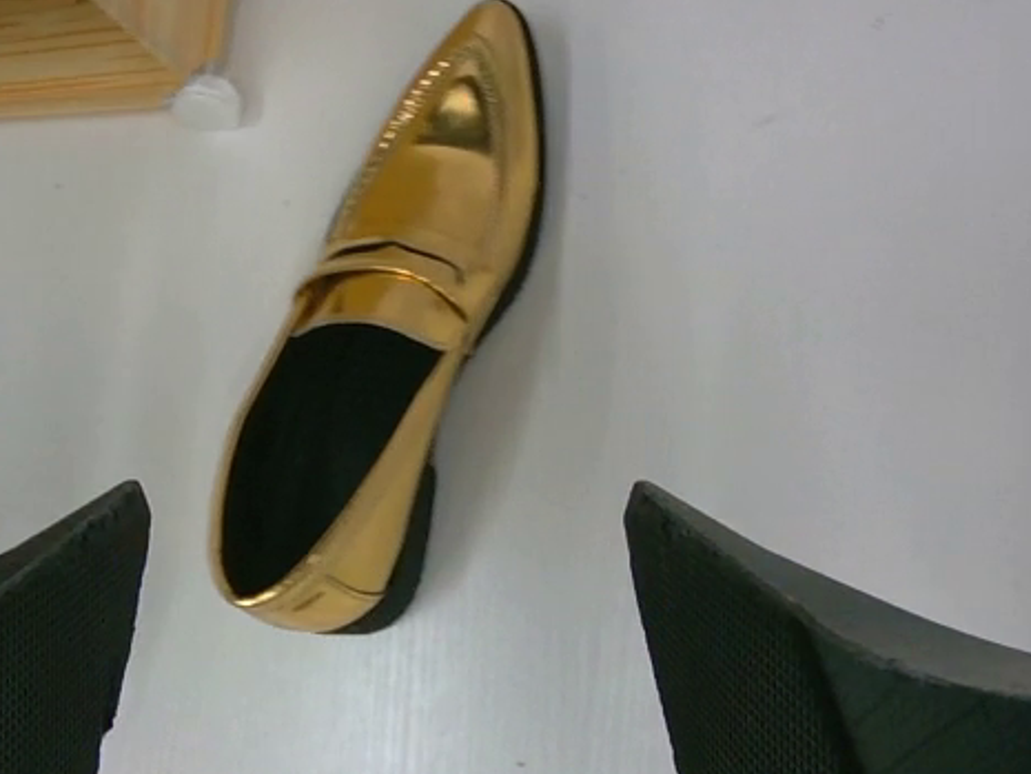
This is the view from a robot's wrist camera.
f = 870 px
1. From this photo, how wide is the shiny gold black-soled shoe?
I'd estimate 0.073 m.
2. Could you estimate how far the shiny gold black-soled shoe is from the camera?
Approximately 0.327 m.
